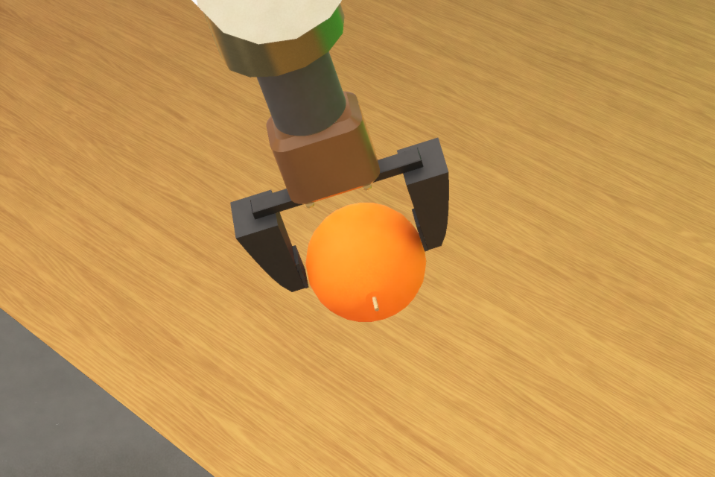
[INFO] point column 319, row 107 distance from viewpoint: 1053 millimeters
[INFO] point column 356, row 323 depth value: 3048 millimeters
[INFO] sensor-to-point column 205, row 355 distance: 2956 millimeters
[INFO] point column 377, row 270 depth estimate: 1125 millimeters
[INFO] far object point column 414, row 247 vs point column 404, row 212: Point column 404, row 212
